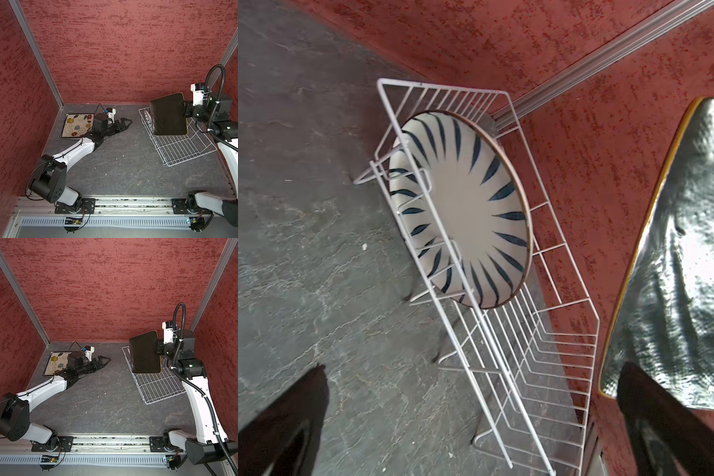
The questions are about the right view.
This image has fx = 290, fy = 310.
How far do I shift left or right to line up with the round striped plate at (x=465, y=216) (cm)?
0.5 cm to the left

After going 41 cm forward, am I still short of the round striped plate at (x=465, y=216)?
No

